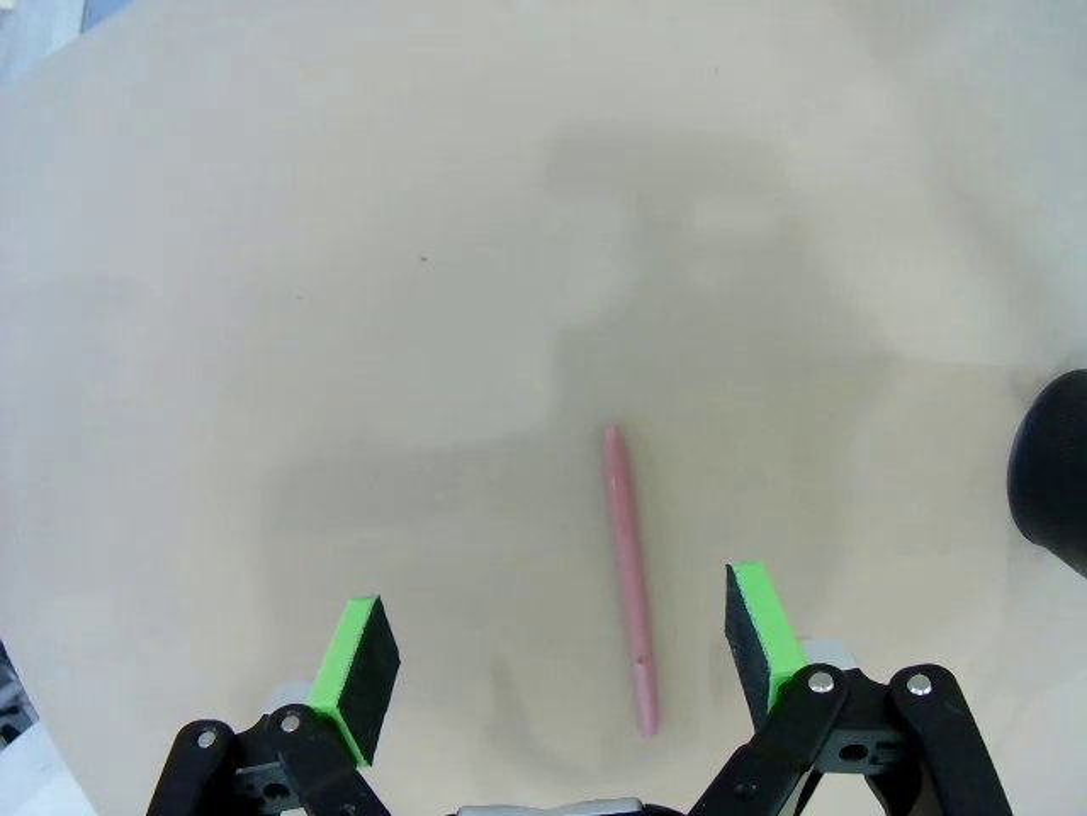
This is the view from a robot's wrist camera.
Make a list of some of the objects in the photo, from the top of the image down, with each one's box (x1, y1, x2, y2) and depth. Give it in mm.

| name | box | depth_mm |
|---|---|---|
| black rounded object | [1007, 369, 1087, 576] | 184 |
| pink pen | [605, 423, 659, 736] | 227 |

